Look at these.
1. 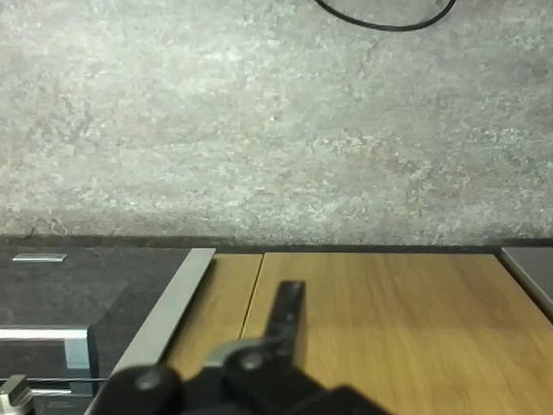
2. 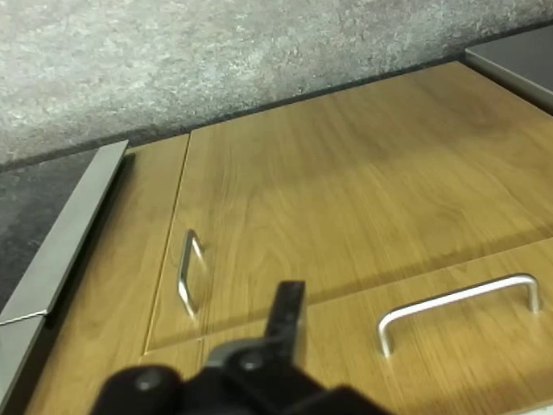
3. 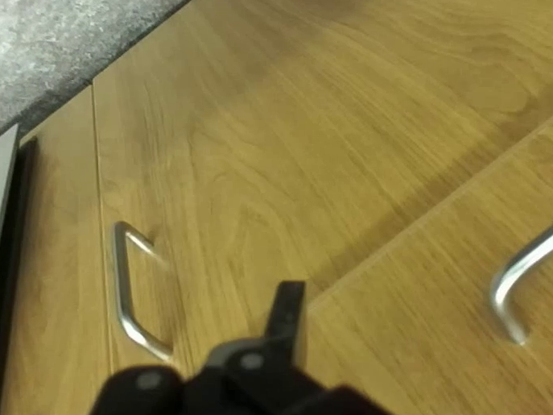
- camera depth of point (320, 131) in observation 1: 1.26 m
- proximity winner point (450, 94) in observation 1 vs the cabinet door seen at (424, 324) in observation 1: the cabinet door seen at (424, 324) in observation 1
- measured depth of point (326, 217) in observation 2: 0.59 m
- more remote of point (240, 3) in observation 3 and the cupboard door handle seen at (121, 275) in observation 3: point (240, 3) in observation 3
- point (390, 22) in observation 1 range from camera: 1.18 m
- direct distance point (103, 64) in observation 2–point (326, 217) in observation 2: 0.67 m
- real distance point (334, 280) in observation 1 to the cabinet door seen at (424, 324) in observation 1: 0.23 m
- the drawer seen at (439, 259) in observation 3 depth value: 0.24 m
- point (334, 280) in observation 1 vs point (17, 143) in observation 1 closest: point (334, 280) in observation 1
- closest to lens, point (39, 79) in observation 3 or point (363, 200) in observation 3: point (363, 200) in observation 3
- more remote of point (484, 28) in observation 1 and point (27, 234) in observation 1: point (27, 234) in observation 1
